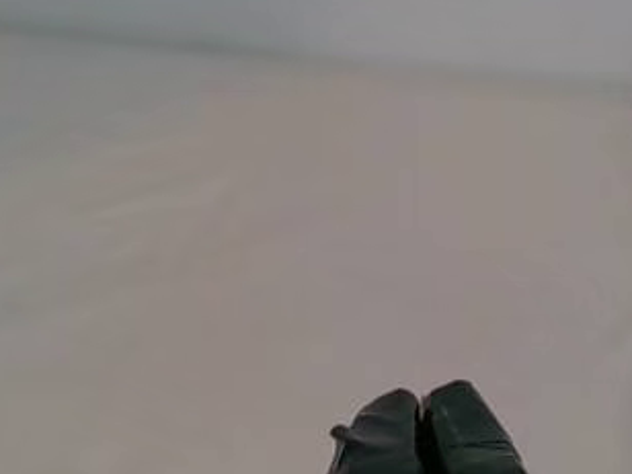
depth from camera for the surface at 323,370 Roughly 54.5 cm.
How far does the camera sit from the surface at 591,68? Roughly 83.4 cm.
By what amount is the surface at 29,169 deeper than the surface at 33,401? Roughly 25.0 cm.
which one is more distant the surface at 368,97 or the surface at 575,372 The surface at 368,97.
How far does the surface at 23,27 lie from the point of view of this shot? Roughly 101.1 cm.
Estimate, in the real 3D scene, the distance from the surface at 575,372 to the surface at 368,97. Roughly 40.9 cm.
